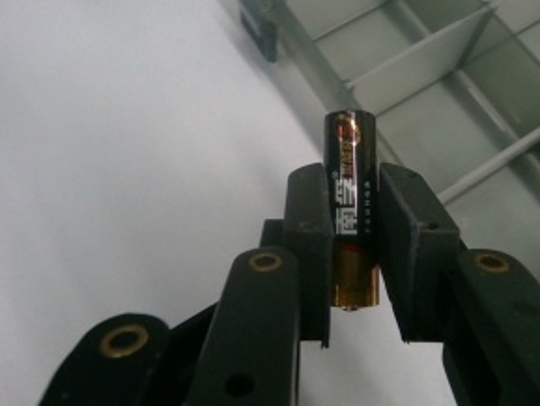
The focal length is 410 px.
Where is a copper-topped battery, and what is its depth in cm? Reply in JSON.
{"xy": [350, 154], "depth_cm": 9.6}
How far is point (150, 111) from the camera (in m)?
0.190
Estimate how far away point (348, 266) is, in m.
0.094
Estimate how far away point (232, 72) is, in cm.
19.4
